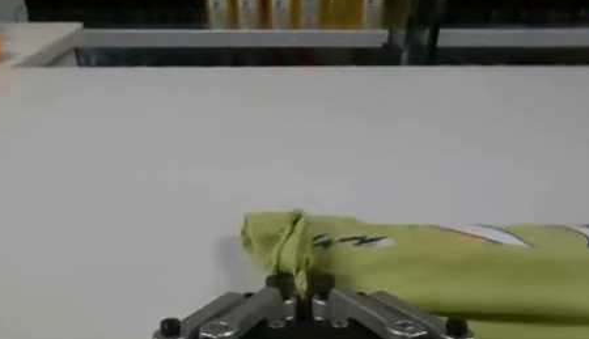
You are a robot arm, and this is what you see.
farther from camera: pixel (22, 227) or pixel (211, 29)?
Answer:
Pixel (211, 29) sits farther back.
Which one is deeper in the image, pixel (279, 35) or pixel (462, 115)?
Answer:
Pixel (279, 35).
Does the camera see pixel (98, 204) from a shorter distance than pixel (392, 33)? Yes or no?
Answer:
yes
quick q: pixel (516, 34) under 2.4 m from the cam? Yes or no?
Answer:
yes
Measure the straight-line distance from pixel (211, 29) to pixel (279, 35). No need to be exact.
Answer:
0.16 m
